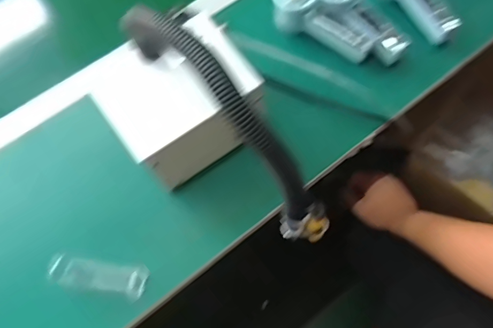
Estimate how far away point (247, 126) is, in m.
0.427
